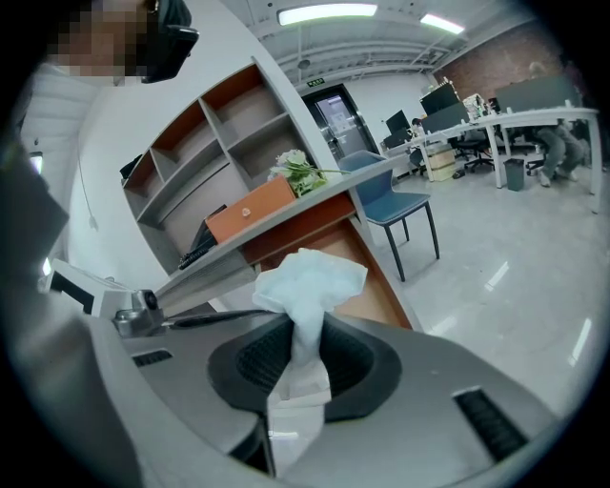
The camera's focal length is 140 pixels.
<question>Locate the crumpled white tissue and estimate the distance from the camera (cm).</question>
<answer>column 308, row 282, 9.9 cm</answer>
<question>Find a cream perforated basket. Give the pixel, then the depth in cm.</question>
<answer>Not in frame</answer>
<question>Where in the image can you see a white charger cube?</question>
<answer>White charger cube not visible</answer>
